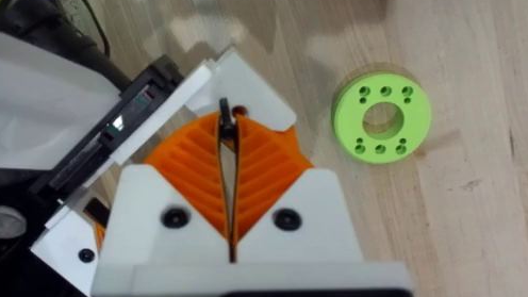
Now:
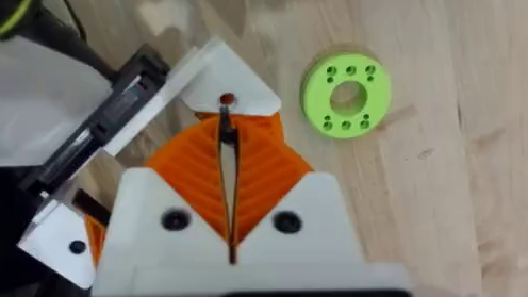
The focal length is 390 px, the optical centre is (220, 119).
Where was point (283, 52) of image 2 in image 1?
[314, 71]
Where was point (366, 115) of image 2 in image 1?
[403, 139]
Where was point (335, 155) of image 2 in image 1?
[369, 181]
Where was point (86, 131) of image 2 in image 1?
[95, 138]
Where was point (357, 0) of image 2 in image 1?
[393, 18]
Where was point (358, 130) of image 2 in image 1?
[394, 155]
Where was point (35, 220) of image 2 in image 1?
[48, 225]
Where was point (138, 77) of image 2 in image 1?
[147, 86]
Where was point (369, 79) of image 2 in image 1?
[406, 101]
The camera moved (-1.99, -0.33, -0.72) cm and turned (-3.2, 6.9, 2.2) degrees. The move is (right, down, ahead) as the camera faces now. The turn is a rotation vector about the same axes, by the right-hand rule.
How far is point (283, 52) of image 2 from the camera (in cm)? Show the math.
Same point in image 1: (314, 71)
Lens distortion: small
Without the rotation = (314, 71) rotated by (3.2, -6.9, -2.2) degrees = (264, 47)
Disparity in x = 264 − 283 = -19 px
Pixels from centre = 264 − 220 = 44 px
Depth = (focal length × move right − pixels from centre × move ahead) / disparity = (390 × (-1.99) − 44 × (-0.72)) / (-19) = (-776.1 − (-31.68)) / (-19) = -744.42 / (-19) = 39.2 cm
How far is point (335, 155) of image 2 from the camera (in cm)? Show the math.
Same point in image 1: (369, 181)
Lens distortion: small
Without the rotation = (369, 181) rotated by (3.2, -6.9, -2.2) degrees = (318, 152)
Disparity in x = 318 − 335 = -17 px
Pixels from centre = 318 − 220 = 98 px
Depth = (focal length × move right − pixels from centre × move ahead) / disparity = (390 × (-1.99) − 98 × (-0.72)) / (-17) = (-776.1 − (-70.56)) / (-17) = -705.54 / (-17) = 41.5 cm
